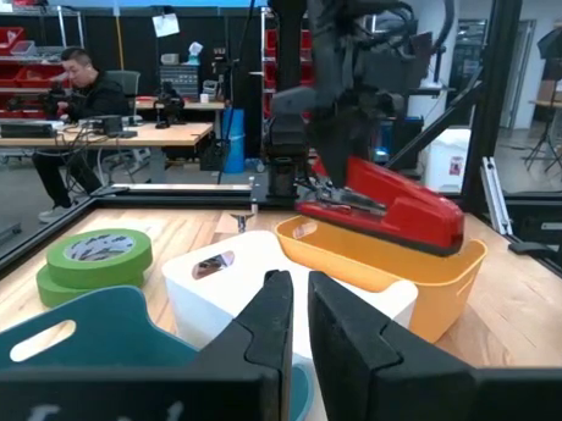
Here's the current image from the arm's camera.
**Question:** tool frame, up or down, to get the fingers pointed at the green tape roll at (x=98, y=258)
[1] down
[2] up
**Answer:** 1

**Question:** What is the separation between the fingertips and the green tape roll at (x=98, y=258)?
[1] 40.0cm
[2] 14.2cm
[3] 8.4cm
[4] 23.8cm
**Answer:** 1

